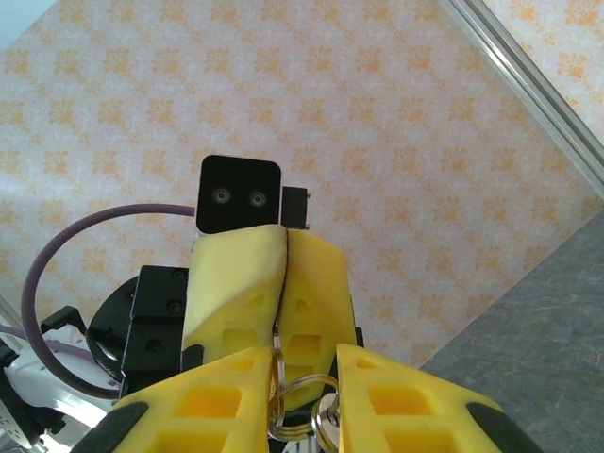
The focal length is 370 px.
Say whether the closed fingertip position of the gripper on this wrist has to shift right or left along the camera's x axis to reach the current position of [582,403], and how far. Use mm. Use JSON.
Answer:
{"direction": "right", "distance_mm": 280}

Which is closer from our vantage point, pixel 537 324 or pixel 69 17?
pixel 537 324

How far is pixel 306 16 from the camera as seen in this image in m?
0.68

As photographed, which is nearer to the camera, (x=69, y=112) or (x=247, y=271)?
(x=247, y=271)

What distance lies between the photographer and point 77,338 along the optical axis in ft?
1.16

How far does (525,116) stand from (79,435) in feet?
2.71

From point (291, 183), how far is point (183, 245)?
23.5 centimetres

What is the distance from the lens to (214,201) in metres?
0.18

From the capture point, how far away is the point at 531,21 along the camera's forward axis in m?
0.60

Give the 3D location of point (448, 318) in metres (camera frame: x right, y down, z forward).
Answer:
(0.273, 0.182, 0.703)

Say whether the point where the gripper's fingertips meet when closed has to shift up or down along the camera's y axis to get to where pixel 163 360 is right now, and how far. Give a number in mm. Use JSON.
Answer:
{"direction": "down", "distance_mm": 20}

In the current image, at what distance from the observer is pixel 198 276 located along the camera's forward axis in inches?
4.16

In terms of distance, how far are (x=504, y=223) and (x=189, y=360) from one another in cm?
72.4

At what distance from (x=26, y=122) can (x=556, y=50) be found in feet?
3.08

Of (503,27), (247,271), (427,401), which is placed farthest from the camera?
(503,27)

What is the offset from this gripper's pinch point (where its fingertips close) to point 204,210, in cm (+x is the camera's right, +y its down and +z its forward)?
(-5.0, -4.1, 8.8)

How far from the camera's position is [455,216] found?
69.5 cm

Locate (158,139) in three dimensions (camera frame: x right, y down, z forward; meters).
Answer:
(-0.276, -0.157, 0.685)

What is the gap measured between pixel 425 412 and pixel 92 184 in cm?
76.1

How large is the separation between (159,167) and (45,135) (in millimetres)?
221

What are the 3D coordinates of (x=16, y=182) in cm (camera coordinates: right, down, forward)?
(-54.6, -7.7, 68.9)

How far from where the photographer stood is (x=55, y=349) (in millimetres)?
340

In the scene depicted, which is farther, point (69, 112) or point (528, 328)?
point (69, 112)

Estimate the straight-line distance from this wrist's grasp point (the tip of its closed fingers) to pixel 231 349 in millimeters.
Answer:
22

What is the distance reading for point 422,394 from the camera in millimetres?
69

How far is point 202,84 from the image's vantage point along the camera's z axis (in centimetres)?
68.1

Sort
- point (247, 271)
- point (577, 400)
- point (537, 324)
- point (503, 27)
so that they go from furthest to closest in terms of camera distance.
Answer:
point (503, 27) → point (537, 324) → point (577, 400) → point (247, 271)
